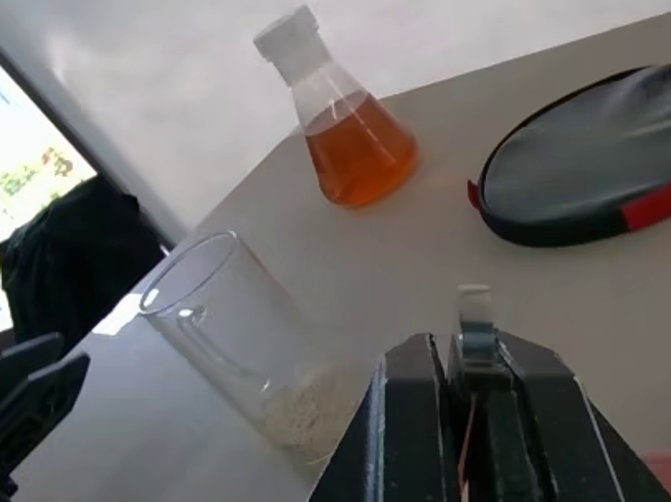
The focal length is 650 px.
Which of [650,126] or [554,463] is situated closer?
[554,463]

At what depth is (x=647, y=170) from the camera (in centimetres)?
38.0

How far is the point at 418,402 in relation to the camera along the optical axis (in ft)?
0.230

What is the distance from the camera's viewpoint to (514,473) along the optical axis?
0.061 m

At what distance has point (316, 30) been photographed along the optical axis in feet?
1.936

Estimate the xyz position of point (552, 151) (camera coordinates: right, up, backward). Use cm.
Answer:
(15.5, 7.1, -45.8)

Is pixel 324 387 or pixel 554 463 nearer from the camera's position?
pixel 554 463

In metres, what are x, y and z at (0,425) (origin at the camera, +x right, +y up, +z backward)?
(-0.173, -0.091, -0.343)

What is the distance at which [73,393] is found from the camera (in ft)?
1.200

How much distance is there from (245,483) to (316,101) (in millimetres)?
346

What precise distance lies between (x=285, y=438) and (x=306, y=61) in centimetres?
35.1

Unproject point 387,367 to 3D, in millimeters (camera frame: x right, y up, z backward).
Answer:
(6, -14, -78)

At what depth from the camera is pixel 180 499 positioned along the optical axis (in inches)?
16.38

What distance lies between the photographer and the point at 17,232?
1501mm

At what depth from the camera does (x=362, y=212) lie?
2.000ft

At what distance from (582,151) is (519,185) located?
48 millimetres

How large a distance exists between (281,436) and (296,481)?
27 millimetres

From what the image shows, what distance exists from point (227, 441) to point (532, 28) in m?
0.704

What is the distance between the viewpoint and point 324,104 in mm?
596
